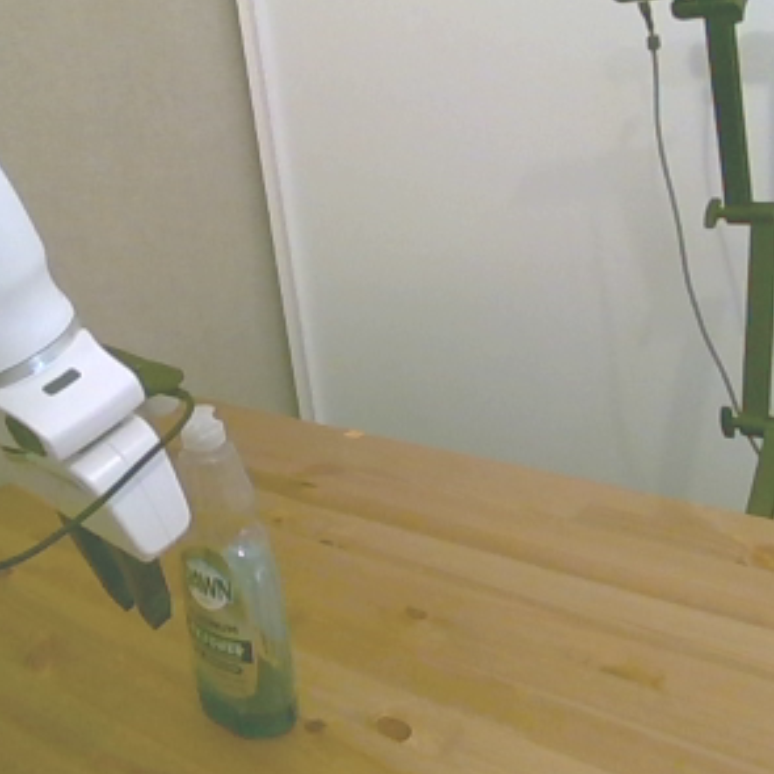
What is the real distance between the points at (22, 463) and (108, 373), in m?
0.13
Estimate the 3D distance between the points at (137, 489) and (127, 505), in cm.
1.0
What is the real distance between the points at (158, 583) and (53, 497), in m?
0.09
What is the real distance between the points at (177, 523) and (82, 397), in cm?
9.0
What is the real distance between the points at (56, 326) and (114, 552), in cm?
15.3
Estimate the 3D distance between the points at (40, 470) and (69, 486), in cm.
4.0
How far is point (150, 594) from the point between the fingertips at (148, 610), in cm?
4.4
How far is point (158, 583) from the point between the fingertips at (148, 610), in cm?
4.6
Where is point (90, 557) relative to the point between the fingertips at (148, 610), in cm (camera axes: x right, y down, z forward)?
-3.7, -3.7, -0.7
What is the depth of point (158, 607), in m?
0.67
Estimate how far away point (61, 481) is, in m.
0.62
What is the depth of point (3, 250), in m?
0.56
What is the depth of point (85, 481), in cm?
55.9
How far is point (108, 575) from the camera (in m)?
0.70
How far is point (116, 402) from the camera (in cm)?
56.8
